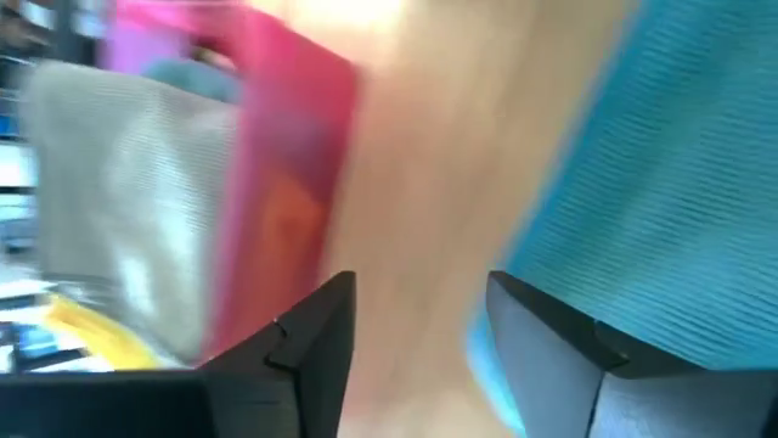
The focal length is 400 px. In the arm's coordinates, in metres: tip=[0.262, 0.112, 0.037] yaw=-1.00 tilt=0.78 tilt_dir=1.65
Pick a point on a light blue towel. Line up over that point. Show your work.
Light blue towel: pixel (647, 243)
Where the gripper would land: (514, 270)
Offset right in the picture ≈ 0.044 m
Offset up in the picture ≈ 0.011 m
Picture right, in the arm's axes = (cos(yaw), sin(yaw)) = (cos(-1.00), sin(-1.00)) = (0.540, -0.841)
Picture up, in the arm's axes = (-sin(yaw), cos(yaw)) = (0.841, 0.540)
Move = offset right · picture right + offset up · picture up = 0.044 · (0.540, -0.841) + 0.011 · (0.841, 0.540) = (0.033, -0.031) m
New position = tip + move = (0.262, 0.112) + (0.033, -0.031) = (0.295, 0.081) m
Length of the move = √(0.033² + (-0.031)²) = 0.045 m
Lined up to begin with (within 0.02 m)? 0.045 ≥ 0.02, so no
